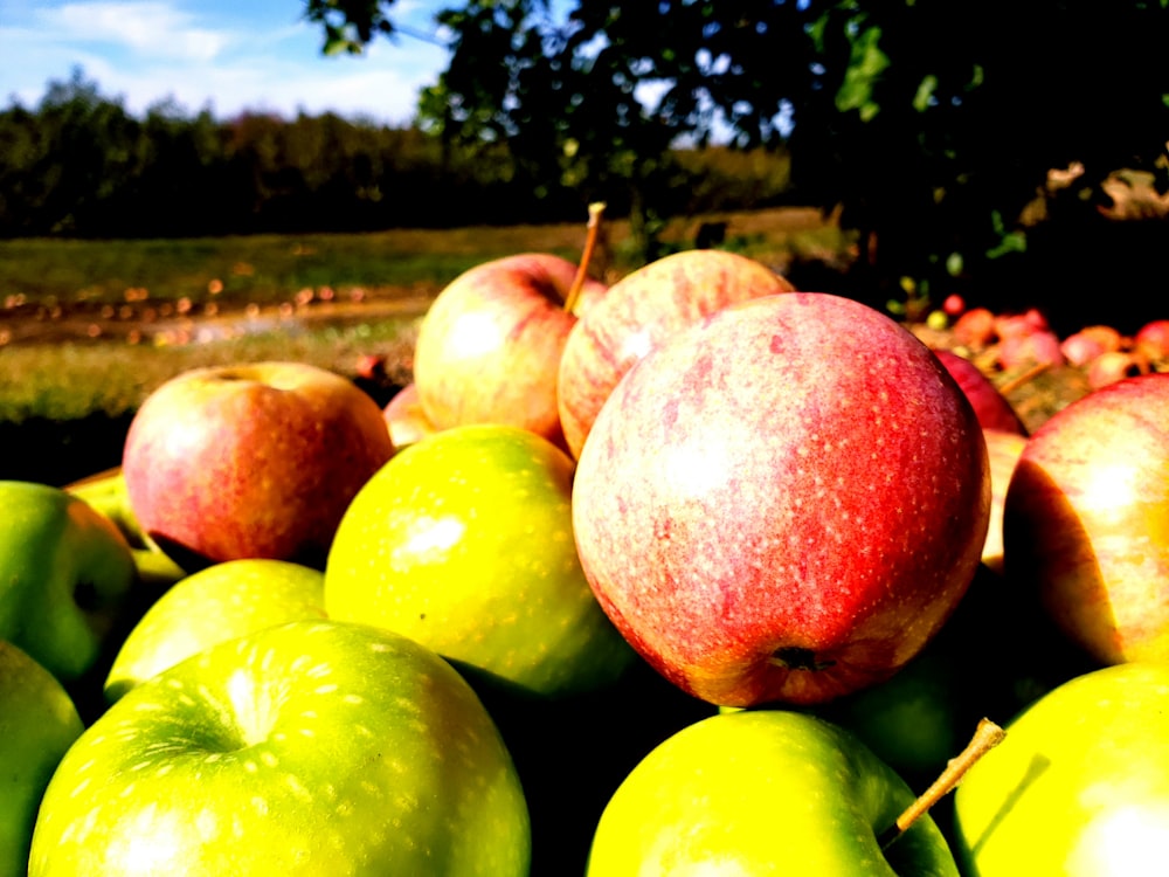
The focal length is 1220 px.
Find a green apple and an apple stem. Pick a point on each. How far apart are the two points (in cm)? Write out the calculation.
Green apple: pixel (477, 560), depth ~ 26.0 cm
Apple stem: pixel (946, 779), depth ~ 20.7 cm
Gap across the image ~ 9.0 cm
Depth gap = 26.0 - 20.7 = 5.3 cm
Total distance = sqrt(gap across the image**2 + depth gap**2) = sqrt(9.0**2 + 5.3**2) = 10.4 cm
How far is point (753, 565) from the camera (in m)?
0.22
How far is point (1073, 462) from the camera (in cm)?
25.1
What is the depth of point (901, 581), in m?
0.22
